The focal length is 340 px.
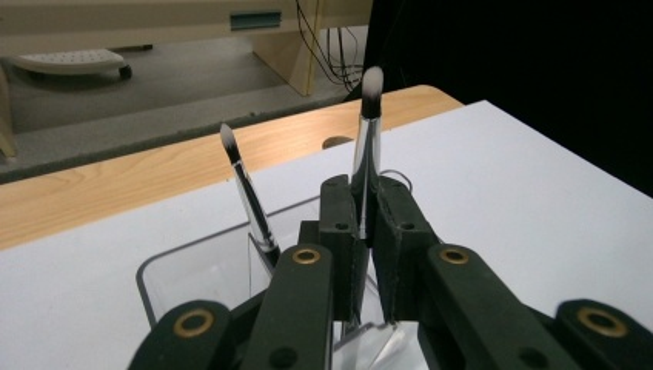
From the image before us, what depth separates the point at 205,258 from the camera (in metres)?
0.132

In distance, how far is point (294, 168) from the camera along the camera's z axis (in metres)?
0.321

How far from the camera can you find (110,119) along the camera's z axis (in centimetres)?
132.9

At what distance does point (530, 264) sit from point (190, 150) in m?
0.338

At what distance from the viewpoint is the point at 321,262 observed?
0.069m

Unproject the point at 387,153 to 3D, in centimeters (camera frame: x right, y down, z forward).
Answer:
(6.5, -3.4, 36.1)

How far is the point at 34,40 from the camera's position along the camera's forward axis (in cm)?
97.1

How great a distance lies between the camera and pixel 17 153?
1129 millimetres

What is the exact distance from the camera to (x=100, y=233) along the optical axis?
24.0 cm

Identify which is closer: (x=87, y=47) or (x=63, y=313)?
(x=63, y=313)

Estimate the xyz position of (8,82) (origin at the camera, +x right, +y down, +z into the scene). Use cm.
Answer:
(-134.7, -43.2, 140.5)

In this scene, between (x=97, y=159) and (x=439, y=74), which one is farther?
(x=439, y=74)

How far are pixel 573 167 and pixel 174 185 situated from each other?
1.465 ft

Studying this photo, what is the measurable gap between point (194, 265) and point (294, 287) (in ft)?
0.270

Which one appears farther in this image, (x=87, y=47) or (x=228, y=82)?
(x=228, y=82)

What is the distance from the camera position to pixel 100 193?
291 millimetres
